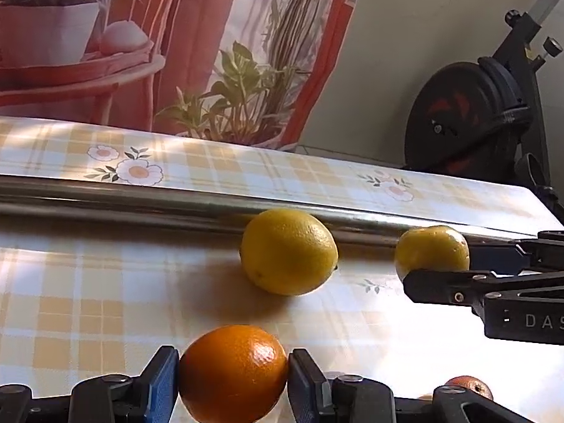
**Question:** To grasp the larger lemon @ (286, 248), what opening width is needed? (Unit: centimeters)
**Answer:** 6.1 cm

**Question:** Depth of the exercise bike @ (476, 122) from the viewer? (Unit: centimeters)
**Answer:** 114.7 cm

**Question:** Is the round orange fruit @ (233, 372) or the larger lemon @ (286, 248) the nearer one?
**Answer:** The round orange fruit

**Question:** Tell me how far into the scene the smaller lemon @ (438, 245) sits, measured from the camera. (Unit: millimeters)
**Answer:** 243 mm

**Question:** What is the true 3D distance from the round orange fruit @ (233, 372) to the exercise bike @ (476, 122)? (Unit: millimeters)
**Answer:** 1286 mm

